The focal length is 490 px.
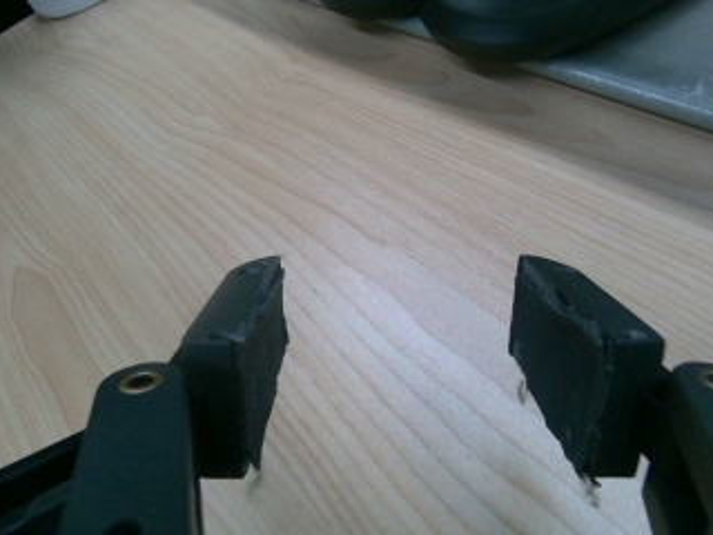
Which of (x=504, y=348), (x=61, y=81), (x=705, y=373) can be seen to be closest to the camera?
(x=705, y=373)

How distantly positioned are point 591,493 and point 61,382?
20.2 cm

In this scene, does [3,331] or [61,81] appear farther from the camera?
[61,81]

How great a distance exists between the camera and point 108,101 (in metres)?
0.33

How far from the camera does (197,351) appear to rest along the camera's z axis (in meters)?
0.07

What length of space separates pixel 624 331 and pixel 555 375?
0.02 m

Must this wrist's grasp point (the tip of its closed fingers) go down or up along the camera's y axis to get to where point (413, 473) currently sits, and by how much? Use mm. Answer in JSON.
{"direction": "down", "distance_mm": 57}

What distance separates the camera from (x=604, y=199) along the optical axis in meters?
0.18

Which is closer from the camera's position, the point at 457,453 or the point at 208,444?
the point at 208,444

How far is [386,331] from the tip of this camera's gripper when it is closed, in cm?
6.7

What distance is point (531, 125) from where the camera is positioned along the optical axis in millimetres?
216

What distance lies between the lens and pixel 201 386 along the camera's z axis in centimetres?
7.1

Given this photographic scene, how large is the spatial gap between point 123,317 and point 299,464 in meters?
0.11

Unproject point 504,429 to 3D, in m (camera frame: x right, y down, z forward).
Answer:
(0.046, 0.050, 0.148)

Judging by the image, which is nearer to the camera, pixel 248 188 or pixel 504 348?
pixel 504 348

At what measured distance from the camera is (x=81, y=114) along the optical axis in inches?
12.80

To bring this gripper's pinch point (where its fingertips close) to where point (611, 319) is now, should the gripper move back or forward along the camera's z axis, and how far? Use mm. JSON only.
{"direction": "back", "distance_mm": 39}

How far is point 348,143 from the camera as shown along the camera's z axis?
240 millimetres

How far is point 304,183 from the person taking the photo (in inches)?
9.11

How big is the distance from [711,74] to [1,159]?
0.40 meters

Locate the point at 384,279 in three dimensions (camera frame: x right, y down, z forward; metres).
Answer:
(0.011, 0.005, 0.190)

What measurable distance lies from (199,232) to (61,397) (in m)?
0.09

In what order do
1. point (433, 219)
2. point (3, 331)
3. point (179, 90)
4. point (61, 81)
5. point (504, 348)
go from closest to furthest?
point (504, 348) → point (433, 219) → point (3, 331) → point (179, 90) → point (61, 81)

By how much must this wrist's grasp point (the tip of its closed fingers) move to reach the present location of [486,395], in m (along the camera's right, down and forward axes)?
(0.032, 0.035, 0.043)

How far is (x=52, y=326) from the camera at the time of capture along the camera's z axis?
222 millimetres

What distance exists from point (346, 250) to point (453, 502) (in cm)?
10.3

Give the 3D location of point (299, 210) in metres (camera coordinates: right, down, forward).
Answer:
(-0.026, -0.026, 0.223)
